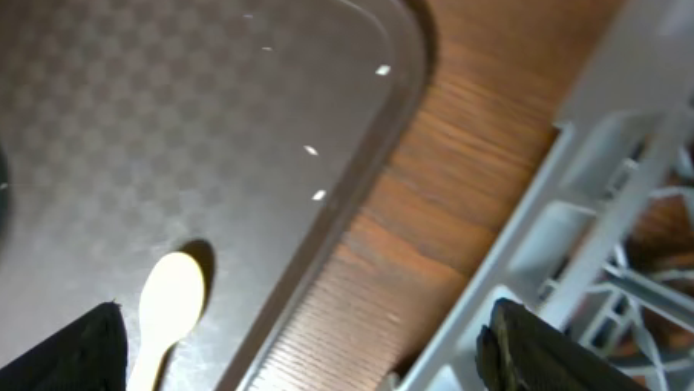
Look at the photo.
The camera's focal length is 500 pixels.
**Question:** What is the depth value of point column 680, row 29? Give it in mm.
**Answer:** 187 mm

**Question:** Depth-wise, point column 103, row 381 or point column 19, row 328: which comes first?
**Answer:** point column 103, row 381

**Question:** Distance from camera to point column 402, row 92: does it exceed 100 mm?
**Answer:** yep

**Question:** Tell me which of point column 379, row 32 and point column 590, row 166 is more distant from the lens.
**Answer:** point column 379, row 32

**Question:** Give me the depth of point column 373, row 374. Give it in mm.
**Answer:** 280 mm

**Question:** How far is point column 680, row 29 from point column 590, row 166? Give it in mm.
**Answer:** 57 mm

**Question:** Taking depth into account, what's the distance between point column 402, row 92 and point column 373, row 374? Give it in mm.
**Answer:** 153 mm

**Question:** What's the distance between point column 103, row 381 and point column 19, row 328? Give it in mm.
**Answer:** 265 mm

